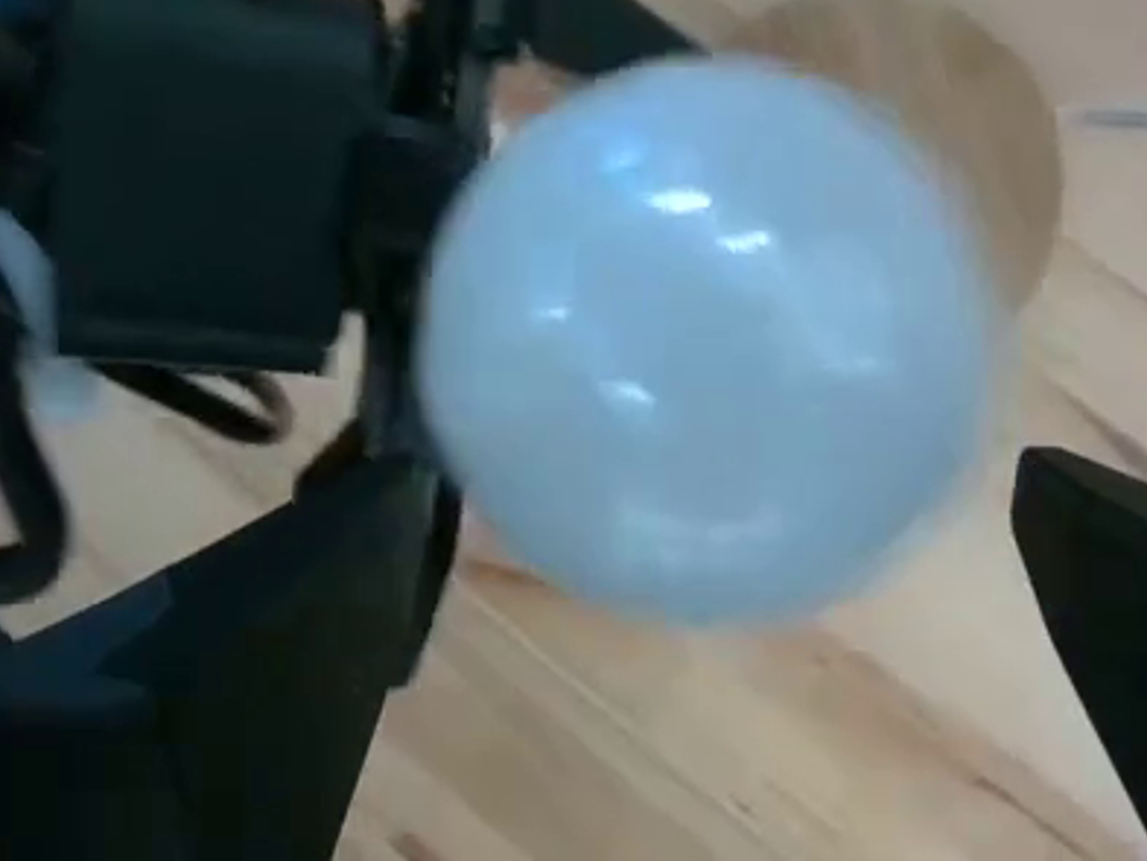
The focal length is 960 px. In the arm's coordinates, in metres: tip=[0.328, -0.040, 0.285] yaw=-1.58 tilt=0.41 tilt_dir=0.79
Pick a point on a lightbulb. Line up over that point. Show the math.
Lightbulb: at (710, 337)
Going straight down, the gripper lands at: (753, 497)
Offset right in the image ≈ -0.001 m
Offset up in the image ≈ 0.020 m
Image right, in the arm's axes = (cos(yaw), sin(yaw)) = (cos(-1.58), sin(-1.58)) = (-0.009, -1.000)
Image up, in the arm's axes = (-sin(yaw), cos(yaw)) = (1.000, -0.009)
Move = offset right · image right + offset up · image up = -0.001 · (-0.009, -1.000) + 0.020 · (1.000, -0.009) = (0.020, 0.001) m
Goal = tip + move = (0.328, -0.040) + (0.020, 0.001) = (0.348, -0.039) m
Distance to move = √(0.020² + 0.001²) = 0.02002 m
Lined up before the move (within 0.02 m)? 0.02002 ≥ 0.02, so no
